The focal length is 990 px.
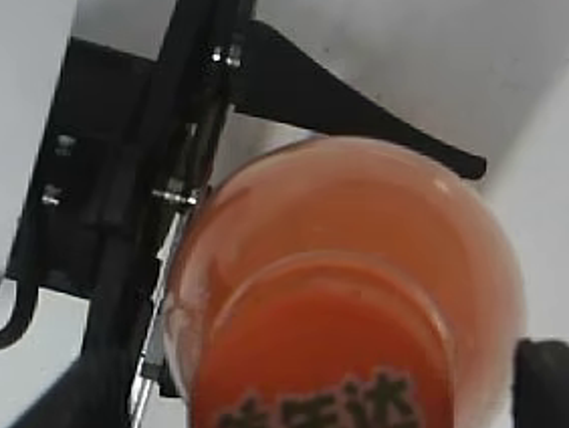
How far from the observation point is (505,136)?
33.3 cm

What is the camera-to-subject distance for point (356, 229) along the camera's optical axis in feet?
0.444

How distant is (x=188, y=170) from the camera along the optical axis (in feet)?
0.818

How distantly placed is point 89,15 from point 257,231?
0.225m

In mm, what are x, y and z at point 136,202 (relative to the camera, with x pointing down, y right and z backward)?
(-3, -35, -235)

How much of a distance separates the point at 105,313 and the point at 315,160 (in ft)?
0.376

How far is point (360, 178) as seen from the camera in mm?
149

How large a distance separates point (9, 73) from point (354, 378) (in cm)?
10.7

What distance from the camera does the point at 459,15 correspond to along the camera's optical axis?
0.331 metres

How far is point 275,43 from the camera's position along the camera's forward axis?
0.820 feet

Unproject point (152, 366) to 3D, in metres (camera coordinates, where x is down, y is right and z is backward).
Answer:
(0.041, -0.035, -0.266)

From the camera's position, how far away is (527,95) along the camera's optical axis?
13.02 inches

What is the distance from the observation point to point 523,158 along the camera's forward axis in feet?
1.092

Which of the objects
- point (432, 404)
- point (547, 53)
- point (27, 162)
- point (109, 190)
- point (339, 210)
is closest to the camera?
point (432, 404)

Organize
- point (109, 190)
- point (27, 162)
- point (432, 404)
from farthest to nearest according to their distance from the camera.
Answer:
1. point (109, 190)
2. point (27, 162)
3. point (432, 404)

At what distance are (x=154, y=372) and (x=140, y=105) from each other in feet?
0.237

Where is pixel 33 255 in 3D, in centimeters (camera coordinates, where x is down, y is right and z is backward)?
(1.0, -6.0, -24.3)

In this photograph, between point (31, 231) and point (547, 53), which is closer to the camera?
point (31, 231)

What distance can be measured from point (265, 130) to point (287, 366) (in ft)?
0.804

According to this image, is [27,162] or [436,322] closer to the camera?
[436,322]

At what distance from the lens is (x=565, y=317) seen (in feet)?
1.102

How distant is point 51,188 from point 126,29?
0.126 metres

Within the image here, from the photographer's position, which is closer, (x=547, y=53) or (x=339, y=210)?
(x=339, y=210)
